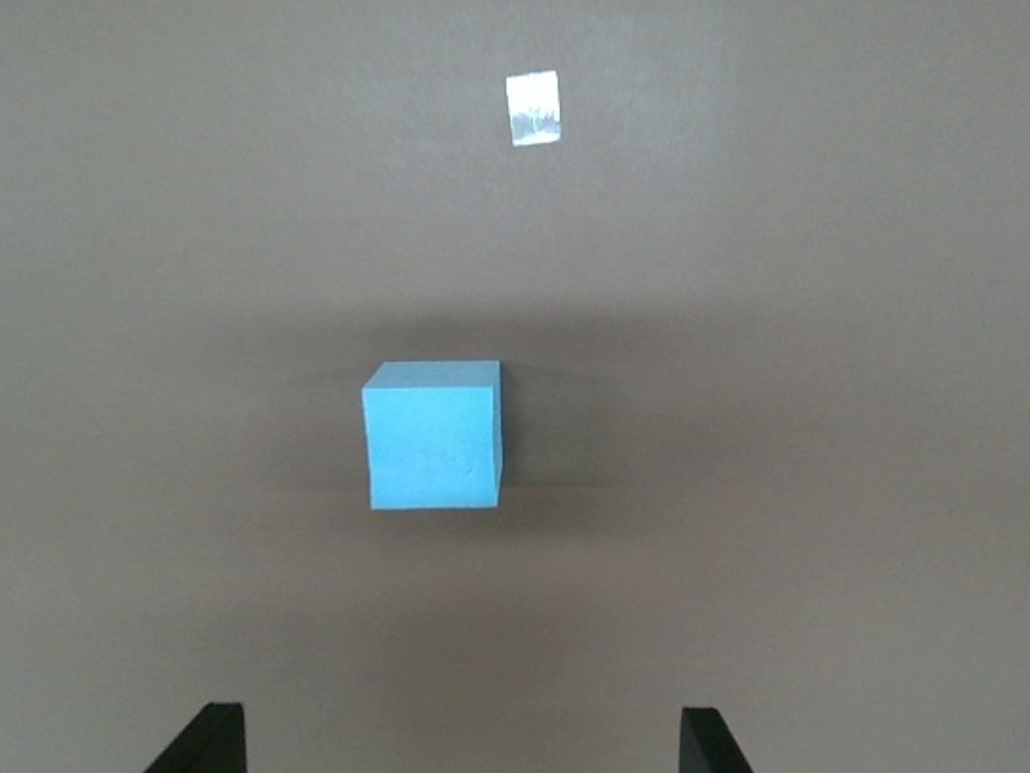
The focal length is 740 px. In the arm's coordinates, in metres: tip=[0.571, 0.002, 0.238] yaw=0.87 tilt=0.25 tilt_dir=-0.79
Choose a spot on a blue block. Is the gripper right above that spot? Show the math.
Blue block: at (433, 414)
Spot straight below the gripper: (498, 435)
Gap right in the image ≈ -0.029 m
Gap up in the image ≈ 0.015 m
Image right, in the arm's axes = (cos(yaw), sin(yaw)) = (cos(0.87), sin(0.87)) = (0.645, 0.764)
Image up, in the arm's axes = (-sin(yaw), cos(yaw)) = (-0.764, 0.645)
Move = gap right · image right + gap up · image up = -0.029 · (0.645, 0.764) + 0.015 · (-0.764, 0.645) = (-0.030, -0.012) m
Goal = tip + move = (0.571, 0.002) + (-0.030, -0.012) = (0.541, -0.010) m
Length of the move = √((-0.030)² + (-0.012)²) = 0.032 m
Lined up (within 0.02 m)? 0.032 ≥ 0.02, so no
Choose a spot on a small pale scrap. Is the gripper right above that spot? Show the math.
Small pale scrap: at (534, 101)
Spot straight below the gripper: (498, 435)
Gap right in the image ≈ 0.020 m
Gap up in the image ≈ 0.150 m
Image right, in the arm's axes = (cos(yaw), sin(yaw)) = (cos(0.87), sin(0.87)) = (0.645, 0.764)
Image up, in the arm's axes = (-sin(yaw), cos(yaw)) = (-0.764, 0.645)
Move = gap right · image right + gap up · image up = 0.020 · (0.645, 0.764) + 0.150 · (-0.764, 0.645) = (-0.102, 0.112) m
Goal = tip + move = (0.571, 0.002) + (-0.102, 0.112) = (0.469, 0.114) m
Length of the move = √((-0.102)² + 0.112²) = 0.151 m
Lined up (within 0.02 m)? 0.151 ≥ 0.02, so no
